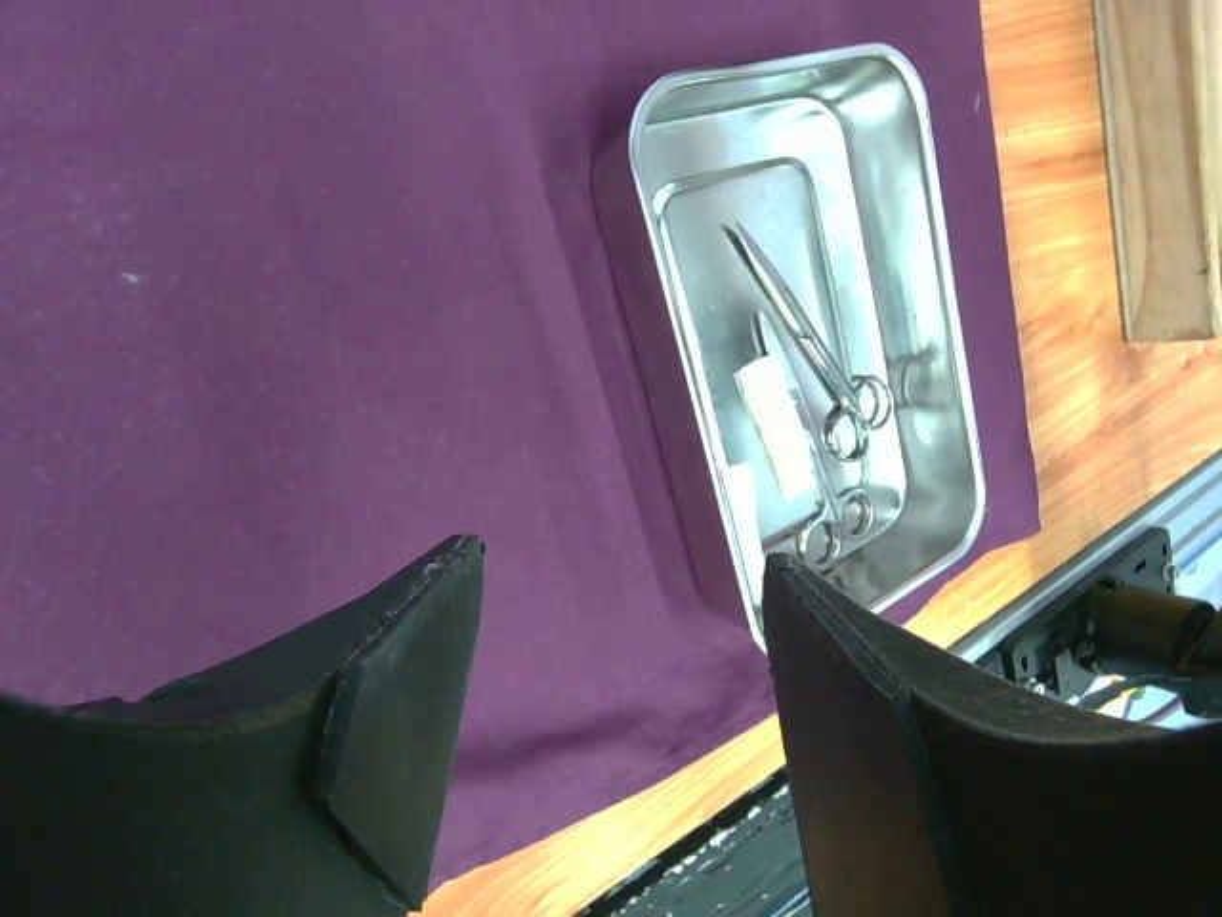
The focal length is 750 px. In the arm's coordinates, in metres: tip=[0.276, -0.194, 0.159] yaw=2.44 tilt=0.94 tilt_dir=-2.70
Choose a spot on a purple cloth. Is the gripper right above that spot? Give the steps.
Purple cloth: at (316, 339)
Going straight down, the gripper lands at: (428, 494)
Offset right in the image ≈ -0.039 m
Offset up in the image ≈ 0.054 m
Image right, in the arm's axes = (cos(yaw), sin(yaw)) = (cos(2.44), sin(2.44)) = (-0.764, 0.645)
Image up, in the arm's axes = (-sin(yaw), cos(yaw)) = (-0.645, -0.764)
Move = offset right · image right + offset up · image up = -0.039 · (-0.764, 0.645) + 0.054 · (-0.645, -0.764) = (-0.005, -0.066) m
Target = tip + move = (0.276, -0.194) + (-0.005, -0.066) = (0.271, -0.260) m
Length of the move = √((-0.005)² + (-0.066)²) = 0.066 m
Lined up (within 0.02 m)? 0.066 ≥ 0.02, so no
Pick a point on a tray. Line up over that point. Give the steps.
Tray: at (804, 151)
Going straight down, the gripper lands at: (428, 494)
Offset right in the image ≈ 0.174 m
Offset up in the image ≈ 0.159 m
Image right, in the arm's axes = (cos(yaw), sin(yaw)) = (cos(2.44), sin(2.44)) = (-0.764, 0.645)
Image up, in the arm's axes = (-sin(yaw), cos(yaw)) = (-0.645, -0.764)
Move = offset right · image right + offset up · image up = 0.174 · (-0.764, 0.645) + 0.159 · (-0.645, -0.764) = (-0.235, -0.009) m
Target = tip + move = (0.276, -0.194) + (-0.235, -0.009) = (0.041, -0.203) m
Length of the move = √((-0.235)² + (-0.009)²) = 0.235 m
Lined up already (within 0.02 m)? 0.235 ≥ 0.02, so no
